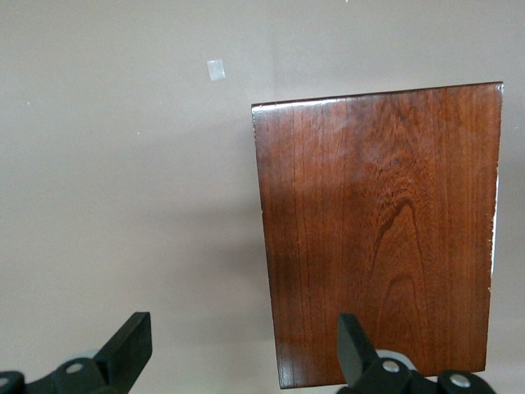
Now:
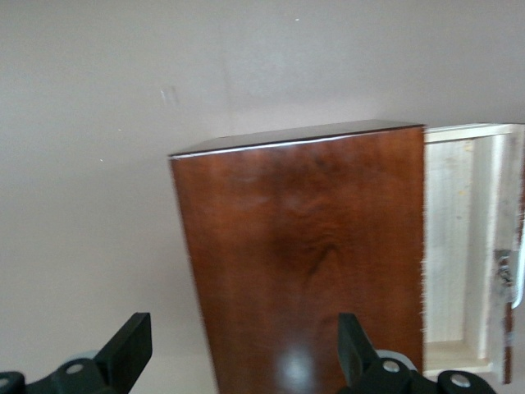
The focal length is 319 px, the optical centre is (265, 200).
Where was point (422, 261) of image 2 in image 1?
[493, 217]
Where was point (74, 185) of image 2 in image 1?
[108, 159]
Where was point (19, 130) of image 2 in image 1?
[54, 100]
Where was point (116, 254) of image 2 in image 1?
[148, 234]
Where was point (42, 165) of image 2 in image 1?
[75, 137]
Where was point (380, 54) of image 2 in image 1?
[423, 37]
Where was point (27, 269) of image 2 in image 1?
[48, 250]
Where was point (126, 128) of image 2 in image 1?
[169, 101]
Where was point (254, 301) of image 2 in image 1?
[325, 260]
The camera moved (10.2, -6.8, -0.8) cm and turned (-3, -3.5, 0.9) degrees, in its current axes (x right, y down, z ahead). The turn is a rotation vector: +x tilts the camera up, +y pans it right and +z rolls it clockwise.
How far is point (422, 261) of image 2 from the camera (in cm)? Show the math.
Same point in image 1: (493, 217)
Lens distortion: small
With the camera's turn undone = (493, 217) rotated by (3, 3.5, -0.9) degrees = (524, 197)
Disparity in x = 524 - 422 = 102 px
Pixels from centre = 524 - 265 = 259 px
Depth = (focal length * move right - pixels from centre * move ahead) / disparity = (319 * 10.2 - 259 * (-0.8)) / 102 = (3253.8 - (-207.2)) / 102 = 3461 / 102 = 33.9 cm
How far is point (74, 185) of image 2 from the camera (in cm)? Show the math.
Same point in image 1: (108, 159)
Lens distortion: small
With the camera's turn undone = (108, 159) rotated by (3, 3.5, -0.9) degrees = (130, 146)
Disparity in x = 130 - 74 = 56 px
Pixels from centre = 130 - 265 = -135 px
Depth = (focal length * move right - pixels from centre * move ahead) / disparity = (319 * 10.2 - (-135) * (-0.8)) / 56 = (3253.8 - 108) / 56 = 3145.8 / 56 = 56.2 cm
